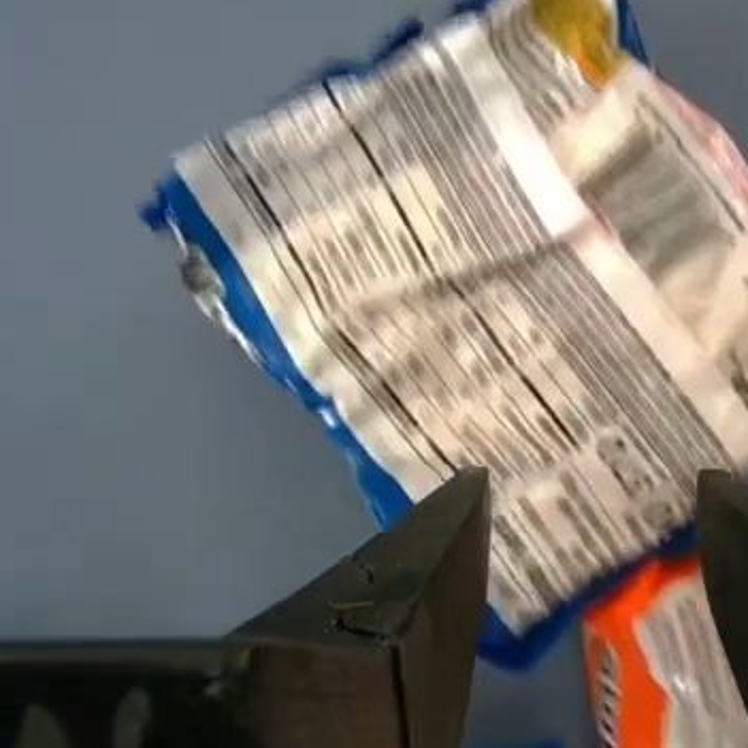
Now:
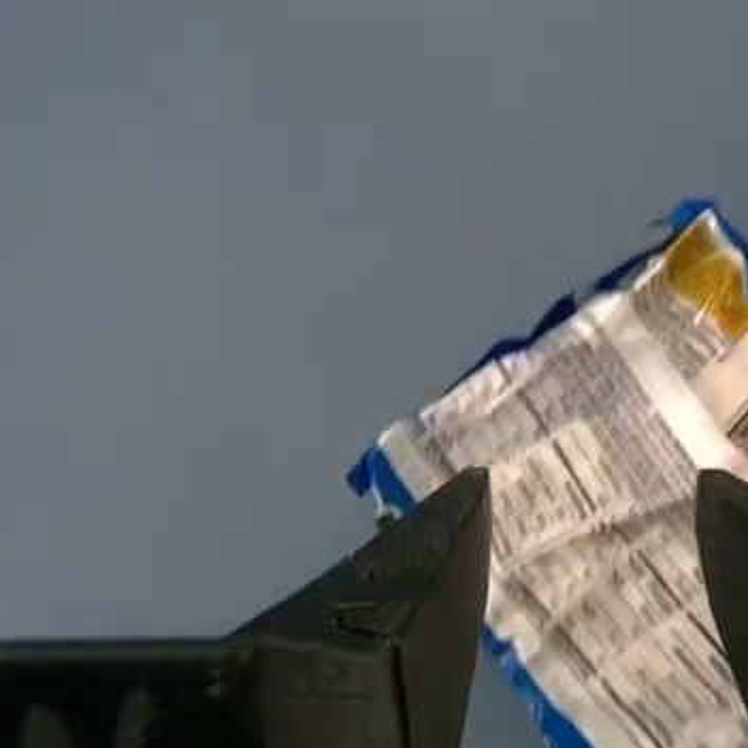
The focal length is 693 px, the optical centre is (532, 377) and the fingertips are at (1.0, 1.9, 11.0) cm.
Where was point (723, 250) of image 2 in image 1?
out of view
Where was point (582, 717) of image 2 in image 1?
[405, 472]
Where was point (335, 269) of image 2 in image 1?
out of view
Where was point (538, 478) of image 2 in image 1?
[368, 226]
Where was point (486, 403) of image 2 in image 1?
[313, 138]
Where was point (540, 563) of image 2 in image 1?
[366, 316]
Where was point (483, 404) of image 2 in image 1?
[309, 138]
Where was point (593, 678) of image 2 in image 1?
[417, 434]
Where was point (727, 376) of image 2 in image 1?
[584, 129]
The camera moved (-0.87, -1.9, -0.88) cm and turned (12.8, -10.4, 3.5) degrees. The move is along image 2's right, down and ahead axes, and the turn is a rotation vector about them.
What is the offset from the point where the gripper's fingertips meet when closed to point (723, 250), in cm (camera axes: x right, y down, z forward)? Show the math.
Same point in image 1: out of view, so can't triangulate
Depth ≈ 15.7 cm
Right of the camera = (x - centre x) × depth / focal length = (723 - 532) × 15.7 / 693 = 4.3 cm
Down from the camera = (y - centre y) × depth / focal length = (250 - 377) × 15.7 / 693 = -2.9 cm
Offset = (right, down, depth) - fingertips = (4.3, -2.9, 15.7) - (1.0, 1.9, 11.0) = (3.3, -4.8, 4.7) cm
Would the fingertips close on that exact spot? no
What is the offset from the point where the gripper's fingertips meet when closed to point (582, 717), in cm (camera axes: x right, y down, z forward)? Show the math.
Same point in image 1: (405, 472)
Lens distortion: small
With the camera's turn undone = (405, 472) rotated by (-12.8, 10.4, -3.5) degrees = (540, 639)
Parallax in y = 639 - 717 = -78 px
Pixels from centre = 639 - 377 = 262 px
Depth = (focal length × move down - pixels from centre × move ahead) / parallax = (693 × (-1.9) - 262 × (-0.88)) / (-78) = (-1316.7 - (-230.56)) / (-78) = -1086.14 / (-78) = 13.9 cm
Right of the camera = (x - centre x) × depth / focal length = (582 - 532) × 13.9 / 693 = 1.0 cm
Down from the camera = (y - centre y) × depth / focal length = (717 - 377) × 13.9 / 693 = 6.8 cm
Offset = (right, down, depth) - fingertips = (1.0, 6.8, 13.9) - (1.0, 1.9, 11.0) = (0.0, 4.9, 2.9) cm
Would the fingertips close on that exact spot? no
